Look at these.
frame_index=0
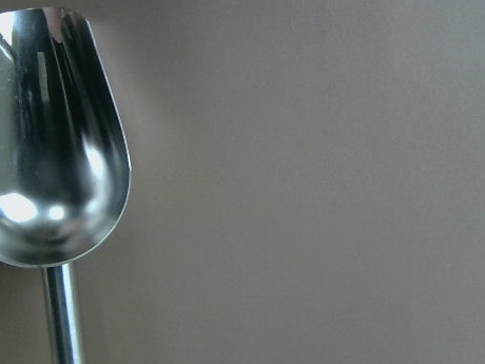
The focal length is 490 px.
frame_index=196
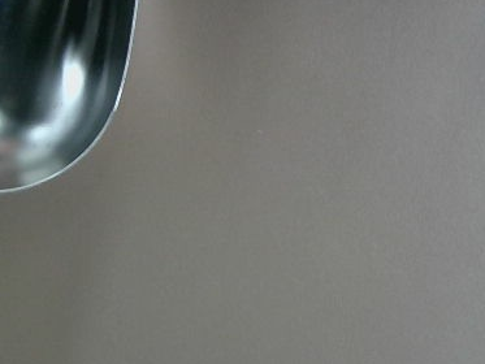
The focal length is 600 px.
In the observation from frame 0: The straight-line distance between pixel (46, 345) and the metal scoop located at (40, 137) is 5.7 in.
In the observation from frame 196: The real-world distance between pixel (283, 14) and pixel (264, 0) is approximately 0.4 in.
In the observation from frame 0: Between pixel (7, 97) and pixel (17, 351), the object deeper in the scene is pixel (17, 351).
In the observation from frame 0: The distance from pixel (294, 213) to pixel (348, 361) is 4.5 in.
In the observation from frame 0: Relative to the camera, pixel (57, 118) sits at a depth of 11.1 in.
